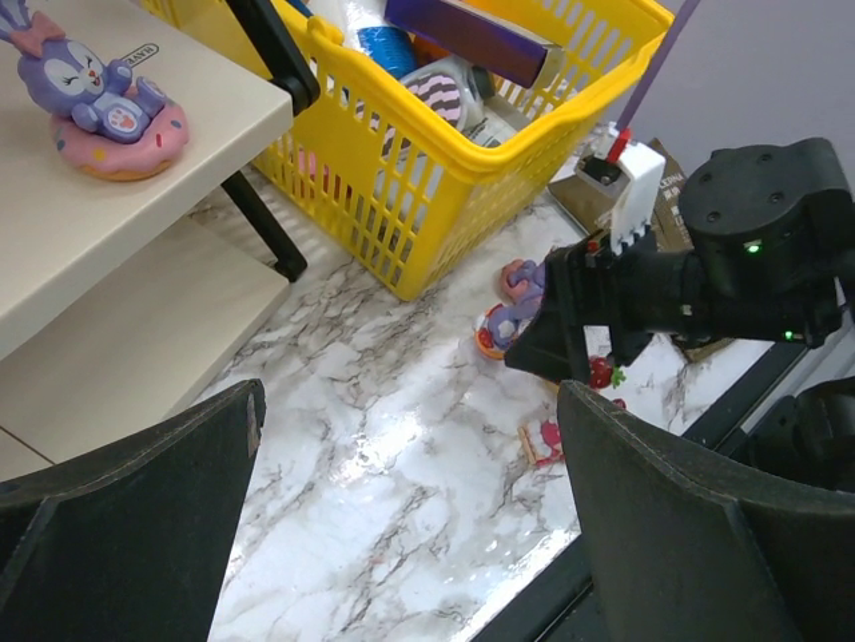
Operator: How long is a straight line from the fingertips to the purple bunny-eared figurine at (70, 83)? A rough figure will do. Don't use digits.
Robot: Twenty-two centimetres.
